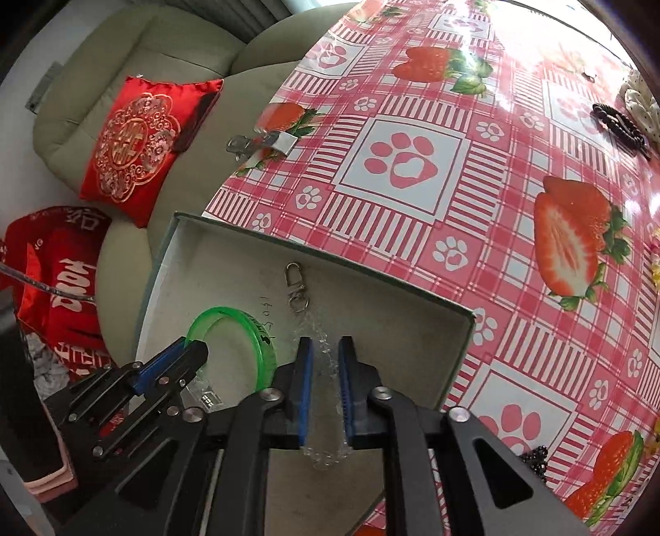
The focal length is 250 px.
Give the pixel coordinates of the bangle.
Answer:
[248,322]

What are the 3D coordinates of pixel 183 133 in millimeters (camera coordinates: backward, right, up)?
(-442, -317, 336)

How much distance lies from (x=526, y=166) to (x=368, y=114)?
0.384 ft

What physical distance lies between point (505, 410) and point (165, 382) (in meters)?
0.179

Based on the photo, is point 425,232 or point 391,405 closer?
point 391,405

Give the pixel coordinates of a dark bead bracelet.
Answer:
(619,124)

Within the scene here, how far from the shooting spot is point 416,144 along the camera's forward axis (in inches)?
5.40

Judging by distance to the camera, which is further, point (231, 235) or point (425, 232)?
point (231, 235)

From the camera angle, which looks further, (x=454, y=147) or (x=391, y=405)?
(x=454, y=147)

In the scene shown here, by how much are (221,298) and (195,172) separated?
34.2 cm

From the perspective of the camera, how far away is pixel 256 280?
15.9cm

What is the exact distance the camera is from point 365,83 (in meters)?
0.165

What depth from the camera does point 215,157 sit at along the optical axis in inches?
14.48

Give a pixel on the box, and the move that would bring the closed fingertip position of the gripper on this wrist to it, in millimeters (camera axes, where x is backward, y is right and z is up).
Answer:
[413, 330], offset (15, 42, 13)

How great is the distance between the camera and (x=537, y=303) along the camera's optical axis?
0.094 metres

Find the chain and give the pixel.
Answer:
[320,342]

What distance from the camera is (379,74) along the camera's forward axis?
16.1cm

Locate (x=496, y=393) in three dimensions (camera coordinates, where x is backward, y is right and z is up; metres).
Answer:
(-0.095, 0.086, -0.055)

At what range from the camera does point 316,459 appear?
4.68 inches

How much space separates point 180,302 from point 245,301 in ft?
0.249

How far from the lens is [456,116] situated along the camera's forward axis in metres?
0.128
